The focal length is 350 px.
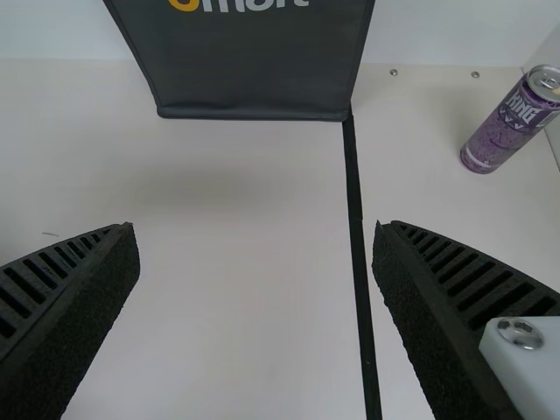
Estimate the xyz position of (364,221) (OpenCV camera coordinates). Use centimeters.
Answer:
(11.4, 1.6, 46.8)

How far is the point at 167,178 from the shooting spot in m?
0.492

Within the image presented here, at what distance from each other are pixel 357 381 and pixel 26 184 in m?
0.515

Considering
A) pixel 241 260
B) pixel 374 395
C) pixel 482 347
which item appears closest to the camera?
pixel 482 347

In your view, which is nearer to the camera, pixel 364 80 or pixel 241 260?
pixel 241 260

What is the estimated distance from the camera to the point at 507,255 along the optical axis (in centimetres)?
45.1

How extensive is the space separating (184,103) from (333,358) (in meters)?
0.408

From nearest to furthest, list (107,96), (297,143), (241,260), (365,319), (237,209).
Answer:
(365,319), (241,260), (237,209), (297,143), (107,96)

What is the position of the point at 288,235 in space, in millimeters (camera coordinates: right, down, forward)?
(10, 35, 458)

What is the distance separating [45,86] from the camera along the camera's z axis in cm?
56.1

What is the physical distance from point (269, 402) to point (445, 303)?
359mm

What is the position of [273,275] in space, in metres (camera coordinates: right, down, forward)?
(-0.009, 0.083, 0.435)

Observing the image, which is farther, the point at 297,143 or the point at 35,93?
the point at 35,93

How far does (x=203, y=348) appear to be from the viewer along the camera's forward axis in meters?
0.398

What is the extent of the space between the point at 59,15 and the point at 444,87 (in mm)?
617

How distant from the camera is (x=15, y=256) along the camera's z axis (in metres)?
0.443

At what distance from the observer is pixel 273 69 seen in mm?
454

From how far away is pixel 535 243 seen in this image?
45.9 cm

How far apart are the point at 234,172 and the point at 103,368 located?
29.2 cm

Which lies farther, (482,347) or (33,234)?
(33,234)

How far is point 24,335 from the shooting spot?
6.6 centimetres

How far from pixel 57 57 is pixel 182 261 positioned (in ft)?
1.441

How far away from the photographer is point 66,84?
1.848 feet
